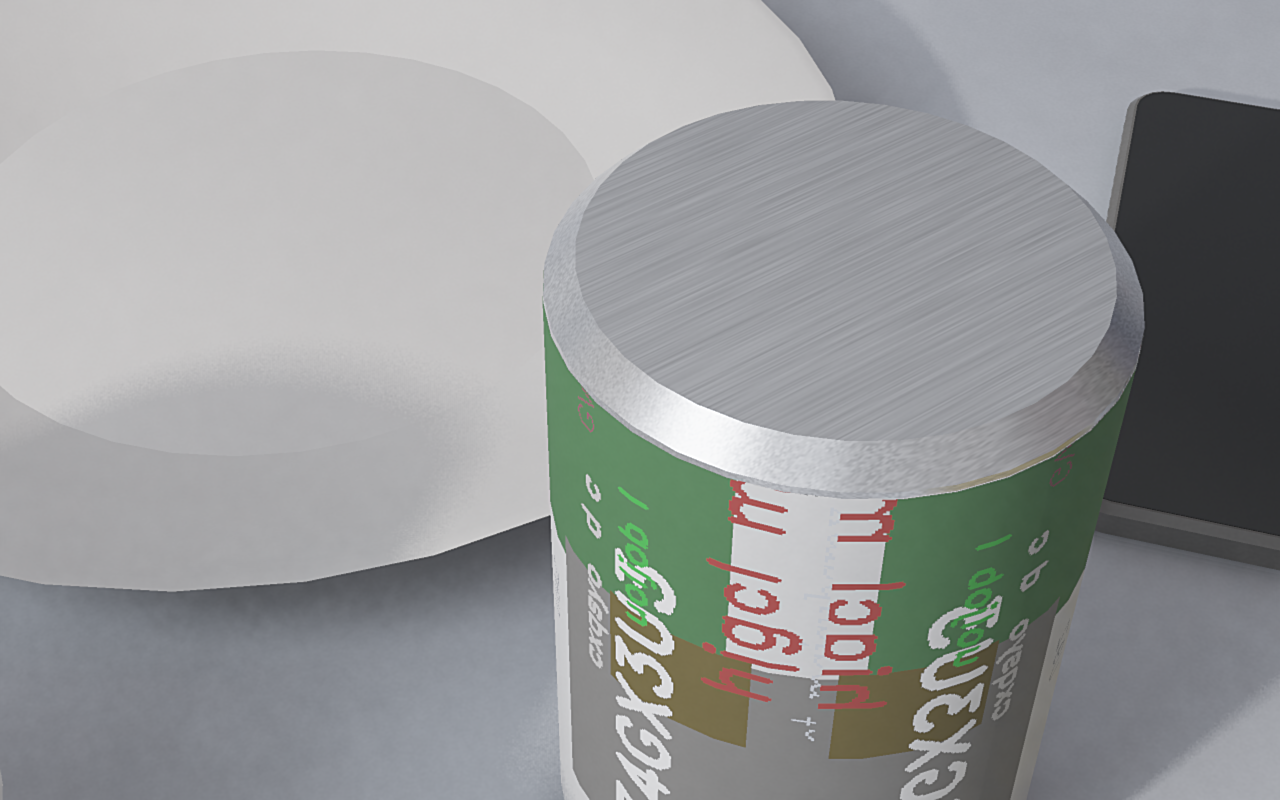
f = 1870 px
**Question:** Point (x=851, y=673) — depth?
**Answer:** about 22.6 cm

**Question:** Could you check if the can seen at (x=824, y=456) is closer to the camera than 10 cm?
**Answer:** no

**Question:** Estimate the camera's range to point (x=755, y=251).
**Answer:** about 22.9 cm

